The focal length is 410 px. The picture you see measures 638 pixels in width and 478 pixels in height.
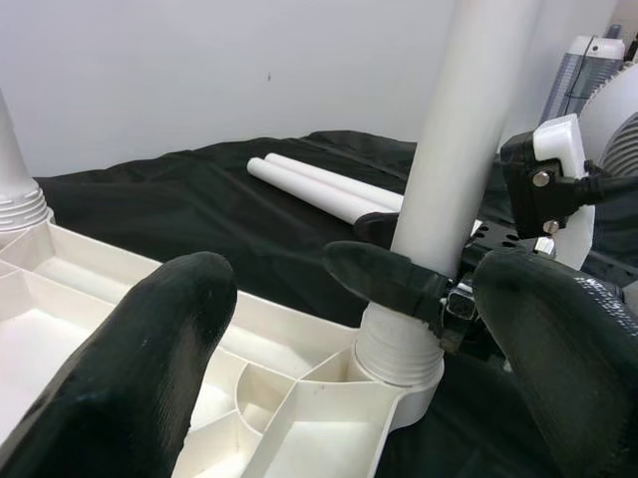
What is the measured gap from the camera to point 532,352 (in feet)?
0.260

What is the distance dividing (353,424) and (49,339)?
0.630ft

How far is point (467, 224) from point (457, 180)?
2.3 cm

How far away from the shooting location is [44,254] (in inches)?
10.95

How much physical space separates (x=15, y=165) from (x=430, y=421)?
307mm

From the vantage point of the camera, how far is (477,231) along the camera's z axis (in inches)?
8.24

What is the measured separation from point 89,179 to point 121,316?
44.3 centimetres

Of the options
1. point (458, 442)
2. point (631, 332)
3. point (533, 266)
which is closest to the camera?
point (631, 332)

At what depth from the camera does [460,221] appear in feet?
0.644

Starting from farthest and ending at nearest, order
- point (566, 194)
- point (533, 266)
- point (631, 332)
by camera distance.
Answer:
point (566, 194) → point (533, 266) → point (631, 332)

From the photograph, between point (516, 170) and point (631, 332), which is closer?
point (631, 332)

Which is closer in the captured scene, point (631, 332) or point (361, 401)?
point (631, 332)

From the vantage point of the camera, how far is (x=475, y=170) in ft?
0.621

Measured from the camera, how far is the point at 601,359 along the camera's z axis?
6.2 centimetres

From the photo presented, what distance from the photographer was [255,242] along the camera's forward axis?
1.230ft

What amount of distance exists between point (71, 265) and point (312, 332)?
0.584 feet

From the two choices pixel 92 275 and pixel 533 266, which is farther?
pixel 92 275

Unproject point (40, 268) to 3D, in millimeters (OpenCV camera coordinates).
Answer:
(-190, 21, 275)

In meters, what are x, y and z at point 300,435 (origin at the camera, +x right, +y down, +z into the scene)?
(-0.010, 0.104, 0.211)

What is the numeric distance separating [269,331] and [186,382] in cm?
18.0

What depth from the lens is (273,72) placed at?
1.891ft

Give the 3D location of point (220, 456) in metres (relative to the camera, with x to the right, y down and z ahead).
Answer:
(-0.048, 0.107, 0.197)

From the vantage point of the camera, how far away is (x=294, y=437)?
0.210 metres
